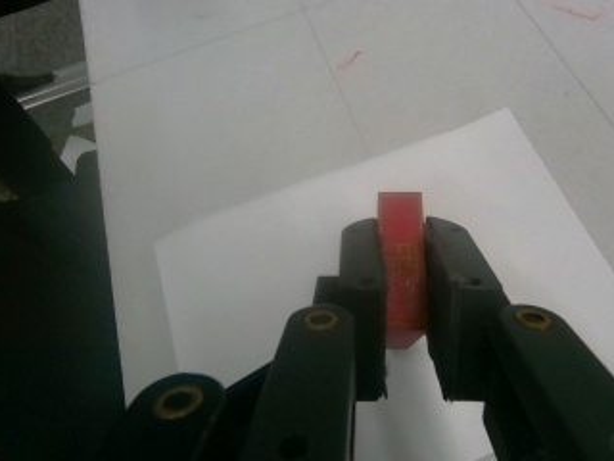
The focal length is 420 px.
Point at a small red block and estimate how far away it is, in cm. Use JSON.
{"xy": [401, 264], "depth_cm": 9.6}
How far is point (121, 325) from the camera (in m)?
0.148
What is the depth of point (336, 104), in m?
0.176
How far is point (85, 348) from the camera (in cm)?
15.0
